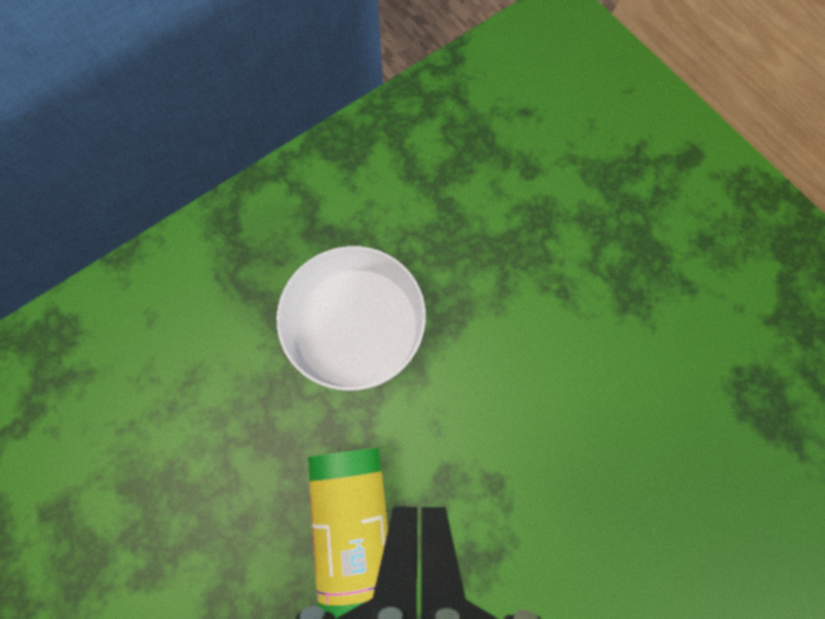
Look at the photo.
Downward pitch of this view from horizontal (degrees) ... 74
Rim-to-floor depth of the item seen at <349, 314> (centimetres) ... 3
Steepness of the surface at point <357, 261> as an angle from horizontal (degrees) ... 81
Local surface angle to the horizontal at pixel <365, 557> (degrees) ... 26
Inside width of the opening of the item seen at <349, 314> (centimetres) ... 10
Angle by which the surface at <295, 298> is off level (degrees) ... 80
